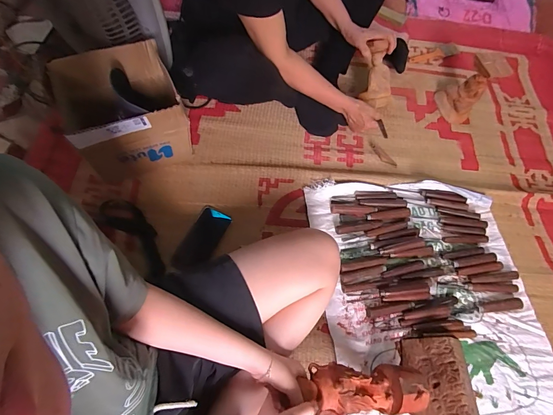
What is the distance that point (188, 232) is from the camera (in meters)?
0.81

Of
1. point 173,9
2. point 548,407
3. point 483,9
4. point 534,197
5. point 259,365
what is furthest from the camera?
point 483,9

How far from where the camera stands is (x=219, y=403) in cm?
55.5

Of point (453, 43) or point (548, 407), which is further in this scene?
point (453, 43)

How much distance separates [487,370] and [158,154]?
2.823 feet

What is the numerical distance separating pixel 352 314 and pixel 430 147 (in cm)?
54.6

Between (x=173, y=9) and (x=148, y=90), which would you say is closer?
(x=148, y=90)

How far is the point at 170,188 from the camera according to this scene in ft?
2.79

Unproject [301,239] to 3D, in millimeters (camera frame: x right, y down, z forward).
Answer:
(47, 59, 632)

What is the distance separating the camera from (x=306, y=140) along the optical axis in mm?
945

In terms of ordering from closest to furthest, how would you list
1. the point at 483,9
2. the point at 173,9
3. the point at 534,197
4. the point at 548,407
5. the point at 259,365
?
the point at 259,365
the point at 548,407
the point at 534,197
the point at 173,9
the point at 483,9

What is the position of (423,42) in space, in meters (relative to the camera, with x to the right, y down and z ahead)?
(0.503, -0.564, 1.156)

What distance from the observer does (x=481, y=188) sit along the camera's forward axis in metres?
0.90

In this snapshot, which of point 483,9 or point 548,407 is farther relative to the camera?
point 483,9

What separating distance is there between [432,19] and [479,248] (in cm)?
88.1

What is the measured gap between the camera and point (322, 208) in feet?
2.78

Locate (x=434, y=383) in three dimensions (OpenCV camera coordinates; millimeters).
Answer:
(305, 340, 653)

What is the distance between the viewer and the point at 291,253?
2.018 feet

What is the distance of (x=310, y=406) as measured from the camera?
50.0 centimetres

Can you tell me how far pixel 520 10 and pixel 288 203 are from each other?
1191mm

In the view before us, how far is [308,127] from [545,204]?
66.4 centimetres

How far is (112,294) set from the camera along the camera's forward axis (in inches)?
14.66

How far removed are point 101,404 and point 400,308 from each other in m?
0.61
